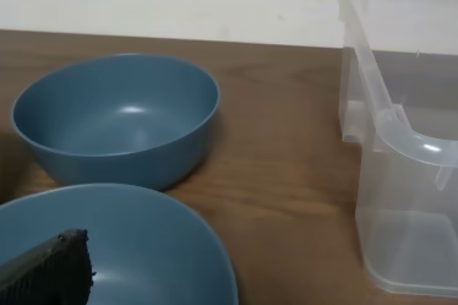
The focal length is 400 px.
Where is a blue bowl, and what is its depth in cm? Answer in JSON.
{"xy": [113, 116], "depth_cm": 40.1}
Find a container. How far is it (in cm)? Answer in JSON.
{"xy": [453, 58], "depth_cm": 43.9}
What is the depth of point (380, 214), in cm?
23.4
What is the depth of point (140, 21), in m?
0.590
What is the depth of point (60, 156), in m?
0.279
